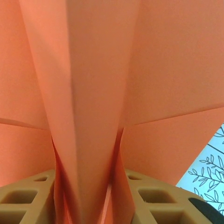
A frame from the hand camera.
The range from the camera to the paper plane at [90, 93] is 7.1 centimetres.
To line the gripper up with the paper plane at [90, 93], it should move 0.1 centimetres right and 4.7 centimetres up.
